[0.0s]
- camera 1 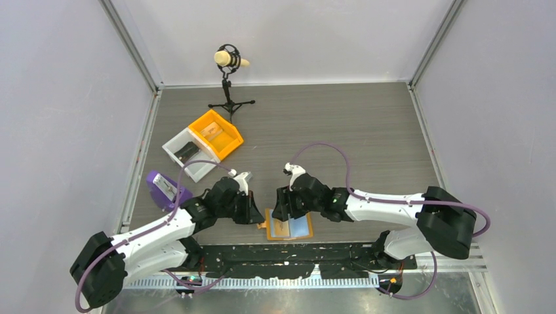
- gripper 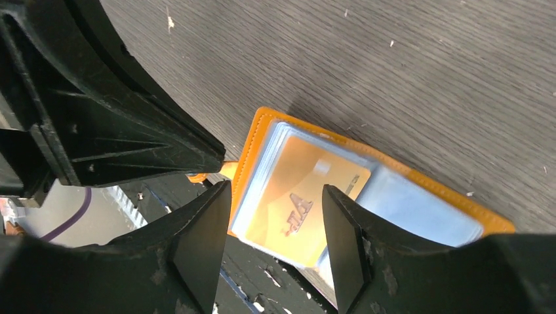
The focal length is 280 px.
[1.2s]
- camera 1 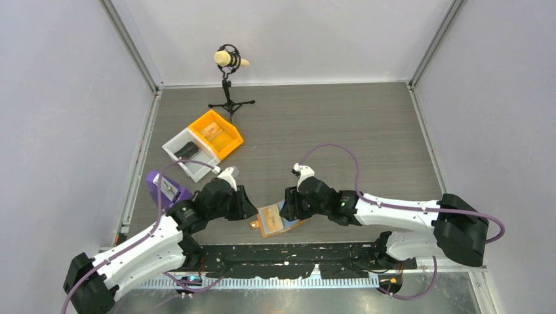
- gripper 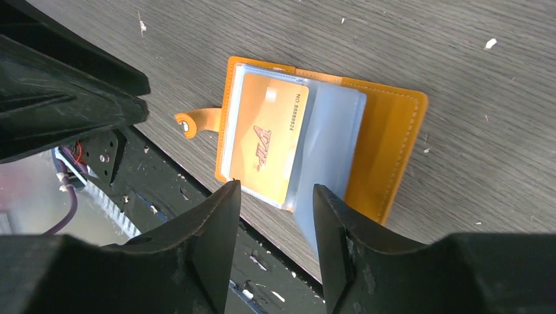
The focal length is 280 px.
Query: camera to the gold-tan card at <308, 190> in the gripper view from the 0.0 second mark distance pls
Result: 178 millimetres
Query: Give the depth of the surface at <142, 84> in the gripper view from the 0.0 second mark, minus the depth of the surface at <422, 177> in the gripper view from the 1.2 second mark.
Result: -26 millimetres
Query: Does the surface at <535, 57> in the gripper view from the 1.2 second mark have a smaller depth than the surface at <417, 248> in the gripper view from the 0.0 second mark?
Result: No
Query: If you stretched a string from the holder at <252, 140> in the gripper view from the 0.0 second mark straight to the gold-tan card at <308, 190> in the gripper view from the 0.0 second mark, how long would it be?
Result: 47 millimetres
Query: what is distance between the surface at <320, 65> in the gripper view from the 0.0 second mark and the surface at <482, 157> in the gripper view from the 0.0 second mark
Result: 108 millimetres
